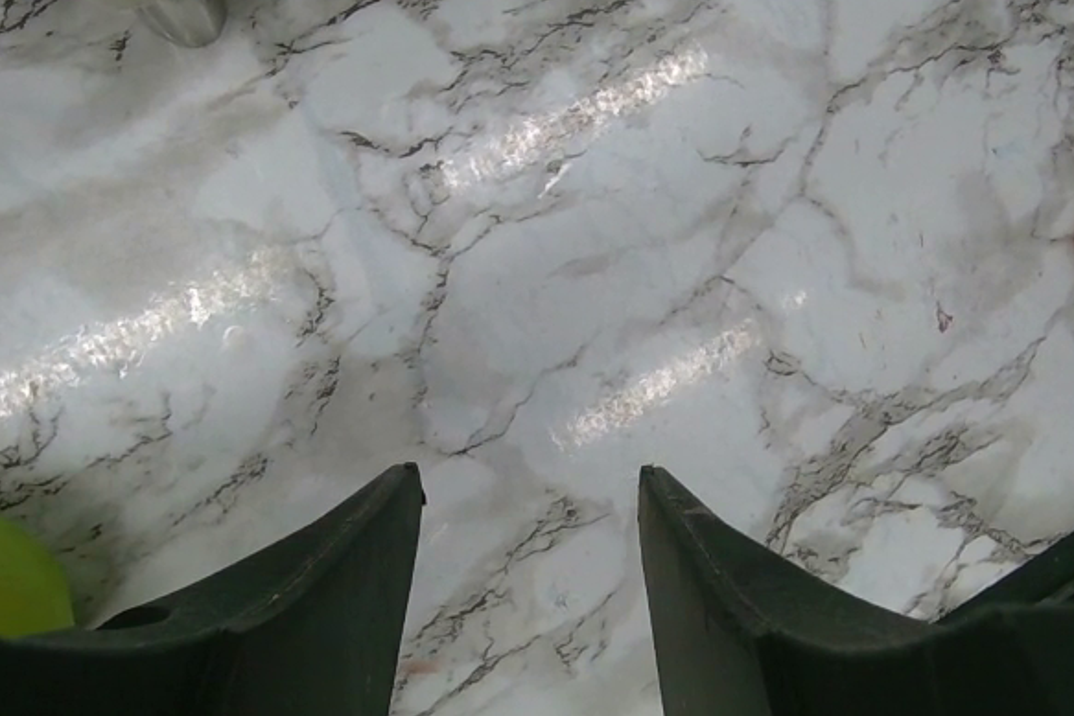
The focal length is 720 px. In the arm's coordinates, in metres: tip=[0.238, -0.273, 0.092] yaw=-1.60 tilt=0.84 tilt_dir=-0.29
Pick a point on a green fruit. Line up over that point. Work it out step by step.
Green fruit: at (13, 582)
Going straight down, the gripper lands at: (471, 436)
Gap right in the image ≈ -0.111 m
Gap up in the image ≈ -0.024 m
Image right, in the arm's axes = (cos(yaw), sin(yaw)) = (cos(-1.60), sin(-1.60)) = (-0.029, -1.000)
Image up, in the arm's axes = (-sin(yaw), cos(yaw)) = (1.000, -0.029)
Move = gap right × image right + gap up × image up = -0.111 × (-0.029, -1.000) + (-0.024) × (1.000, -0.029) = (-0.021, 0.112) m
Target = tip + move = (0.238, -0.273) + (-0.021, 0.112) = (0.217, -0.161) m
Distance to move = √((-0.021)² + 0.112²) = 0.114 m
Lined up already (within 0.02 m)? 0.114 ≥ 0.02, so no
